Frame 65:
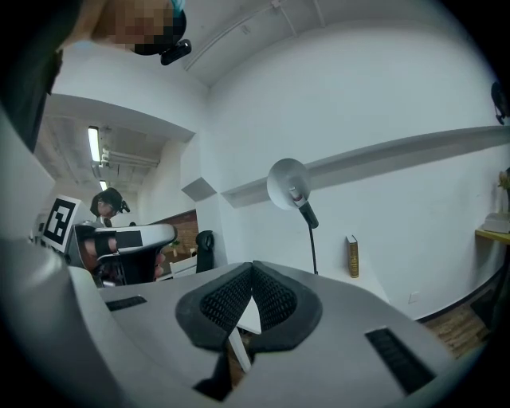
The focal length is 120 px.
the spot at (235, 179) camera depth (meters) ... 1.007
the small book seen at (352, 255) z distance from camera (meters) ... 0.553
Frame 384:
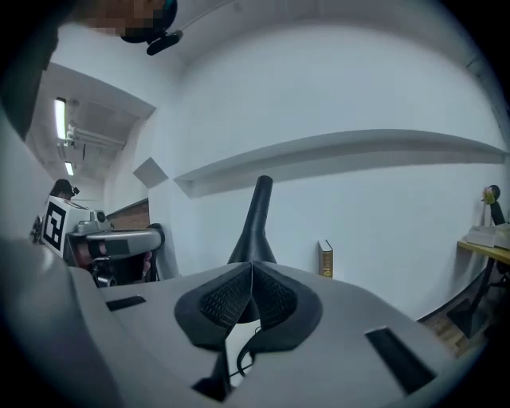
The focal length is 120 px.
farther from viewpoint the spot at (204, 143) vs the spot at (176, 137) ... spot at (176, 137)
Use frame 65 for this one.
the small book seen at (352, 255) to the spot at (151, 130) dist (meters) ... 1.925
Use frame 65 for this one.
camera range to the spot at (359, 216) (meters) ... 0.650
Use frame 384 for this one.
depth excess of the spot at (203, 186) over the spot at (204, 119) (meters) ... 0.186
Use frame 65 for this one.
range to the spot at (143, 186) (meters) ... 3.768
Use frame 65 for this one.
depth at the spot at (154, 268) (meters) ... 0.143
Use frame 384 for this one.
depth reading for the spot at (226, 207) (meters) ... 0.814
